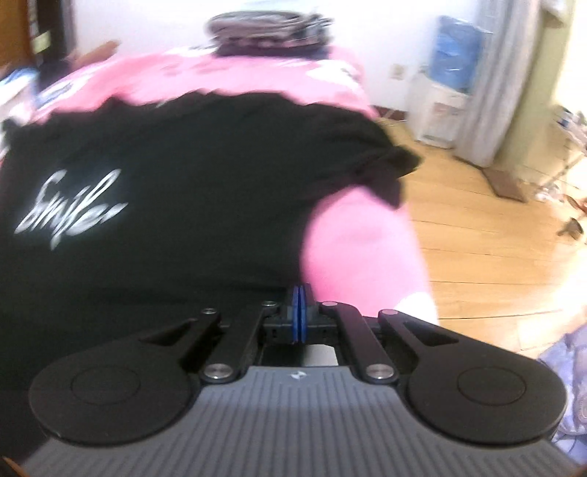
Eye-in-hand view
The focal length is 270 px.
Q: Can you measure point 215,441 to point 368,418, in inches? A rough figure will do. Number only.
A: 1
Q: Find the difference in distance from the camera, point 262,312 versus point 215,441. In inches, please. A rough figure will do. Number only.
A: 2
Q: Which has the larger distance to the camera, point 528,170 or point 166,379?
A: point 528,170
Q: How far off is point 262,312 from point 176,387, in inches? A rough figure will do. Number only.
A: 2
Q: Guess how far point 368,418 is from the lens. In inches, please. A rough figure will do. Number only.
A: 2
